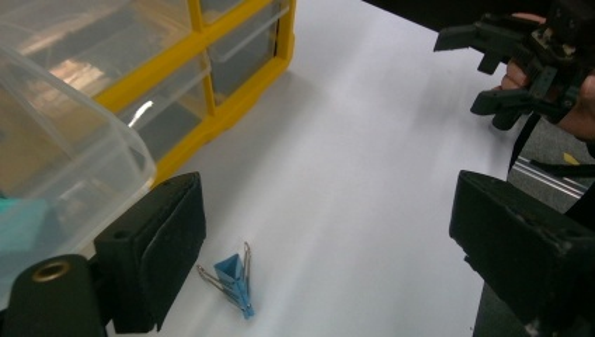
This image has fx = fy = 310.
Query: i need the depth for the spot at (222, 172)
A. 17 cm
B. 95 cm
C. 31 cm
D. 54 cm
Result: C
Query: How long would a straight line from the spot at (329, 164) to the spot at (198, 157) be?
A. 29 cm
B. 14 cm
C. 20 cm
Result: B
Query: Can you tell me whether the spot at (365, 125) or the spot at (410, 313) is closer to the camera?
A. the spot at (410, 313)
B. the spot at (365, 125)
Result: A
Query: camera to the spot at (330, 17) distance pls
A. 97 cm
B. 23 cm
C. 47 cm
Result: C
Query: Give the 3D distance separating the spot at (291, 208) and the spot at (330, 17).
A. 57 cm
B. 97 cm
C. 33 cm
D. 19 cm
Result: C
